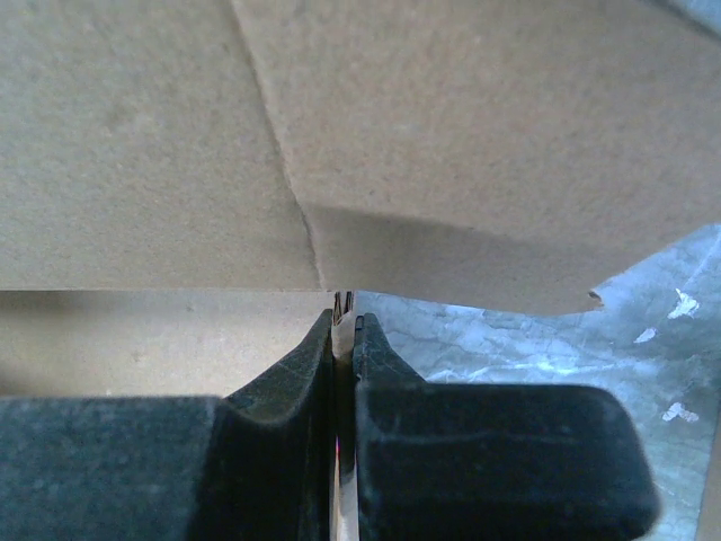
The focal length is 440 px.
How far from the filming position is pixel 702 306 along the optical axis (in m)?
0.154

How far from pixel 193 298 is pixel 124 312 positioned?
0.030 metres

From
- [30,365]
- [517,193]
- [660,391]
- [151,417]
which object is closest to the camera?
[151,417]

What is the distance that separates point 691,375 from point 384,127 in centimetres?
15.5

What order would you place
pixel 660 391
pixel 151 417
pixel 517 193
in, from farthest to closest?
pixel 660 391 > pixel 517 193 > pixel 151 417

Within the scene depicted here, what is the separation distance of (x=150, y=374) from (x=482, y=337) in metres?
0.133

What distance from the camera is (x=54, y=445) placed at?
1.22 inches

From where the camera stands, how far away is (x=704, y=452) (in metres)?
0.165

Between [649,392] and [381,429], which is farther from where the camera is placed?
[649,392]

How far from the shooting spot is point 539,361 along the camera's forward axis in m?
0.169

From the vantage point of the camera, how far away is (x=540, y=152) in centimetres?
8.0

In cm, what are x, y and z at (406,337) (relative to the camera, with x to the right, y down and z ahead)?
(1.5, 2.8, 17.6)

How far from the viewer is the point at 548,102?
0.237 ft

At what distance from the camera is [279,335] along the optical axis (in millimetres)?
165

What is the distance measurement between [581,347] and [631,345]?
1.7 cm

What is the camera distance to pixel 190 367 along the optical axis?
17.3 cm

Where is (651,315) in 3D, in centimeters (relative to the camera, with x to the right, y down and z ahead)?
(10.2, 1.7, 15.8)

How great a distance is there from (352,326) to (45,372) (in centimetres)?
14.7

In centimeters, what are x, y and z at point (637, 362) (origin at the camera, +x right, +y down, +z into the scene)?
(9.9, 3.5, 16.2)

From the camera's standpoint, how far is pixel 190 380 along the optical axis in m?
0.175

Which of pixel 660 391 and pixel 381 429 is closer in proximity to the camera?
pixel 381 429

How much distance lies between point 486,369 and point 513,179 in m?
0.105

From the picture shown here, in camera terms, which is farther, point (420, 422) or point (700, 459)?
point (700, 459)
